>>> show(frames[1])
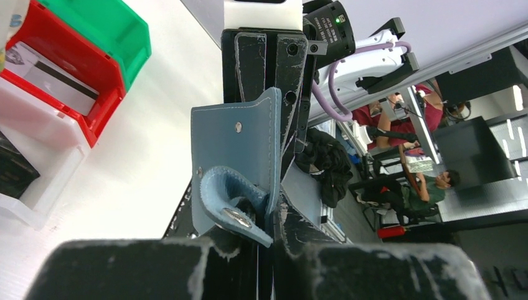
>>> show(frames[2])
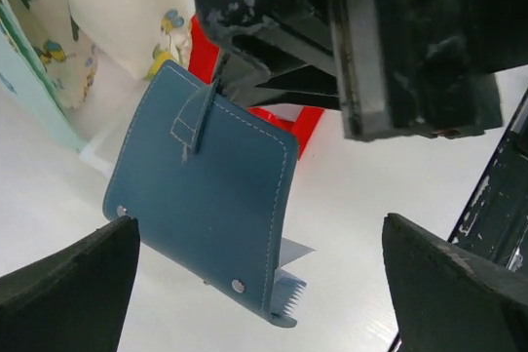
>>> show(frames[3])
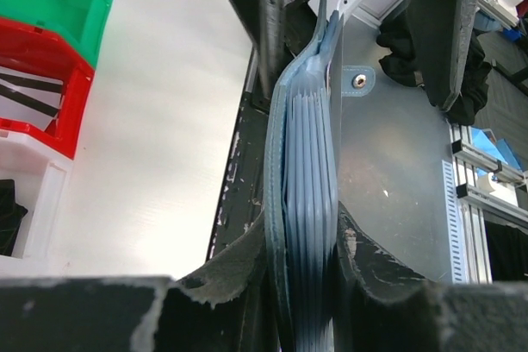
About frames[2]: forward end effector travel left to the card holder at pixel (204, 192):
1.7 centimeters
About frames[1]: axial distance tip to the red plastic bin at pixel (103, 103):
23.7 centimeters
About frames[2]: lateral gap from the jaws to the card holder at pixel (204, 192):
Left 2.1 centimeters
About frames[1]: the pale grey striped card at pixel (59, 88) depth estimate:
39.8 centimeters
